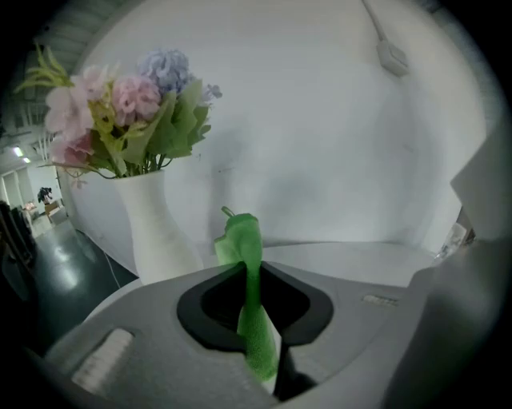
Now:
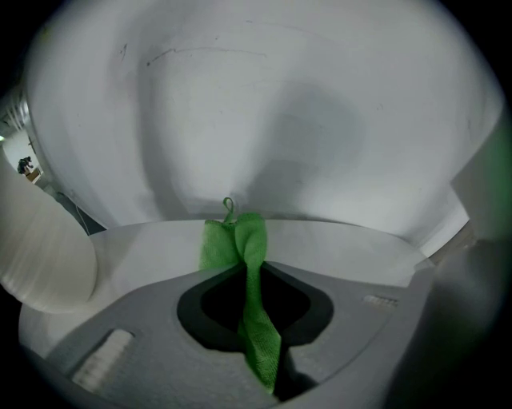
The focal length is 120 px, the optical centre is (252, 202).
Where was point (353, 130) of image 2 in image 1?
[316, 198]
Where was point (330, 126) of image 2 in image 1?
[306, 199]
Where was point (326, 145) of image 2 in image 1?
[305, 207]
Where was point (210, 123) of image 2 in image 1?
[255, 204]
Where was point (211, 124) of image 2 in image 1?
[256, 205]
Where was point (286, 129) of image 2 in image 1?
[287, 204]
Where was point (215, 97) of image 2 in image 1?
[258, 194]
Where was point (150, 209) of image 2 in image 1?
[204, 251]
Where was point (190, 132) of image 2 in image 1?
[245, 208]
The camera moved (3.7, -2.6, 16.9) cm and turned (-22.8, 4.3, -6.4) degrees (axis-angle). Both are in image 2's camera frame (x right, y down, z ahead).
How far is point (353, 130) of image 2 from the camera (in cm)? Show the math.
Same point in image 1: (316, 198)
Lens distortion: too large to triangulate
Estimated depth: about 9.3 cm
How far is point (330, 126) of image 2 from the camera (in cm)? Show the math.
Same point in image 1: (306, 199)
Lens distortion: too large to triangulate
Estimated depth: about 9.7 cm
